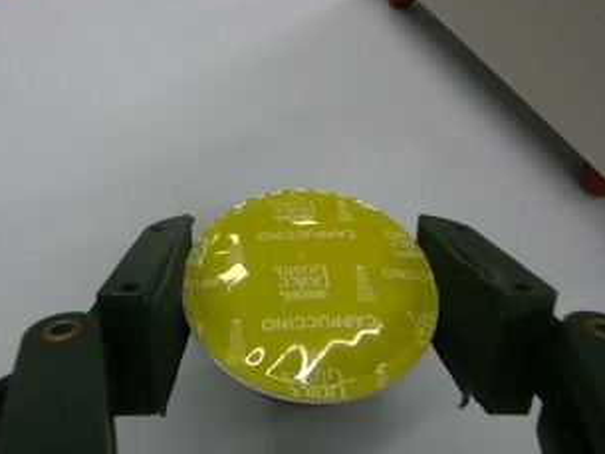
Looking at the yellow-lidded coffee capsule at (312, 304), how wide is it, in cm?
Maybe 5.1 centimeters.
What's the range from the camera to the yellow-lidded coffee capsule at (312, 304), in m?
Estimated at 0.085 meters.
